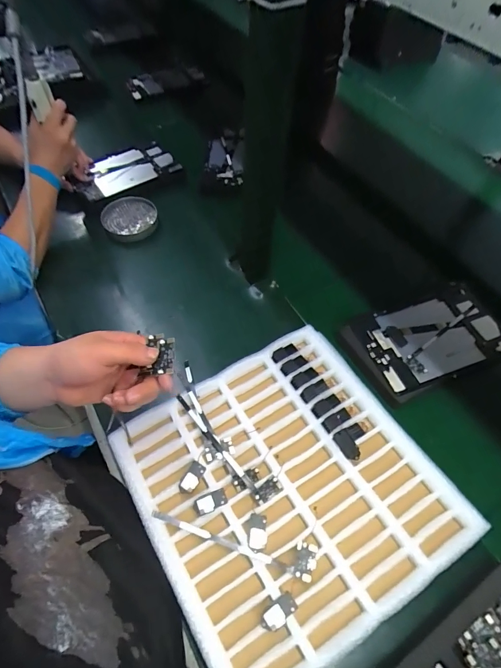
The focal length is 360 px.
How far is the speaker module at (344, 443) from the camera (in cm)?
46.3
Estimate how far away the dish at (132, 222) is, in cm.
75.2
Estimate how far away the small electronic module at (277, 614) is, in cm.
37.5
